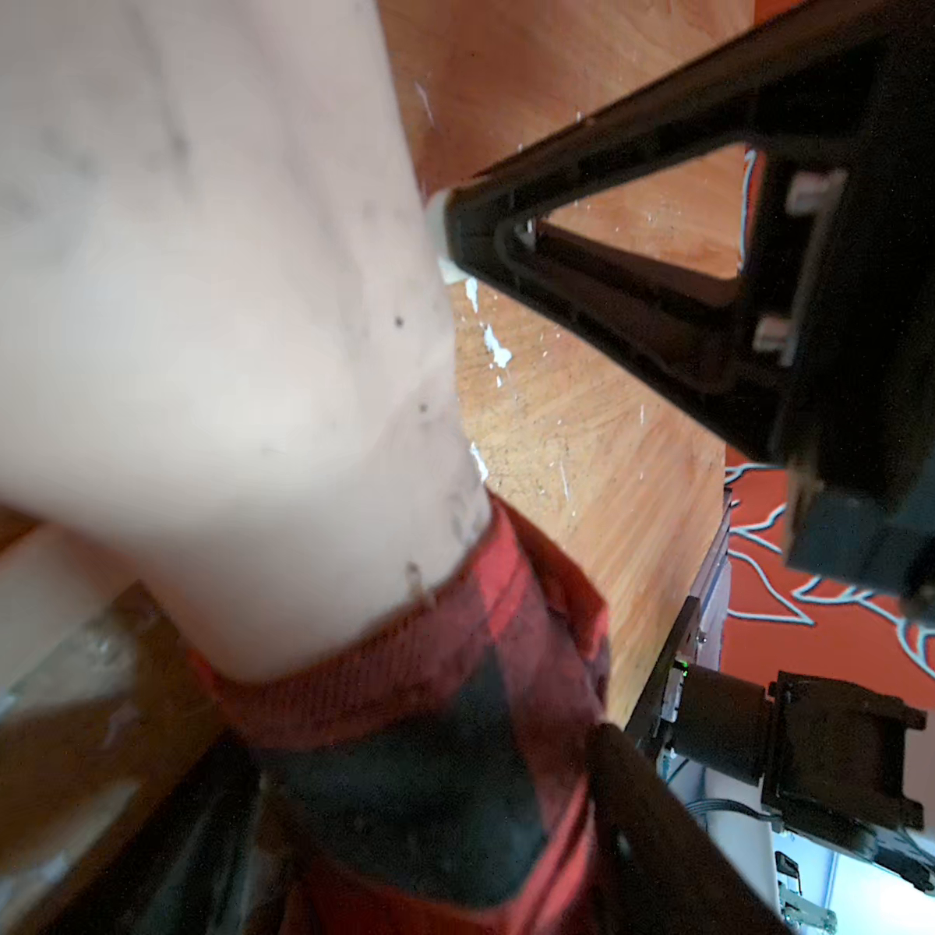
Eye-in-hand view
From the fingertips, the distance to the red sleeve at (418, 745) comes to 2.7 centimeters.
